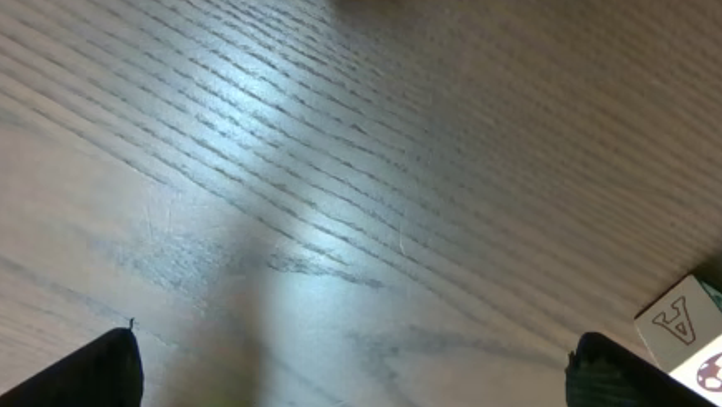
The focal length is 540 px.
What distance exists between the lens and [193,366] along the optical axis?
0.249 metres

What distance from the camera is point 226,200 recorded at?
0.659ft

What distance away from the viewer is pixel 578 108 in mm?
177

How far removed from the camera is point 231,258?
0.215 meters

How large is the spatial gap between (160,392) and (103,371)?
195 millimetres

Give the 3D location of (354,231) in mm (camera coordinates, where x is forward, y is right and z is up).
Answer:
(206, -3, -10)

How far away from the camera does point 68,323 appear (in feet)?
0.780

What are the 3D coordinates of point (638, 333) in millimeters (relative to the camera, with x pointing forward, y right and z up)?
(221, 112, -52)

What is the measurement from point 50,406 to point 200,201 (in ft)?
0.444

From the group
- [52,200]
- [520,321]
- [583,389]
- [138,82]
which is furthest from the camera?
[520,321]

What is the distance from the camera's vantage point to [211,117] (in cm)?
18.3

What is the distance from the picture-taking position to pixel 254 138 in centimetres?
18.7

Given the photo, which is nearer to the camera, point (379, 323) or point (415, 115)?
point (415, 115)

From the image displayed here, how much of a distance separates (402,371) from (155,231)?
0.402 feet

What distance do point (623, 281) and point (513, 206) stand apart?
0.190 feet

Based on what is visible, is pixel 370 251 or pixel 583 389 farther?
pixel 370 251

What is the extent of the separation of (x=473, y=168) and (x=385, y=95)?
0.041 metres

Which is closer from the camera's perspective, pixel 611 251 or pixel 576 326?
pixel 611 251

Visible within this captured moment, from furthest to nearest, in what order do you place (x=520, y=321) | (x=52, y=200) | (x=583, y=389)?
(x=520, y=321)
(x=52, y=200)
(x=583, y=389)

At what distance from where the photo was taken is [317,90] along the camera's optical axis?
17.7cm

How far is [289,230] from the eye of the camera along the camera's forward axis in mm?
207

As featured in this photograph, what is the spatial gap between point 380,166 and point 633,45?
0.090m

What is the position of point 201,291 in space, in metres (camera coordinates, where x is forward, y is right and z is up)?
(0.225, -0.066, -0.036)
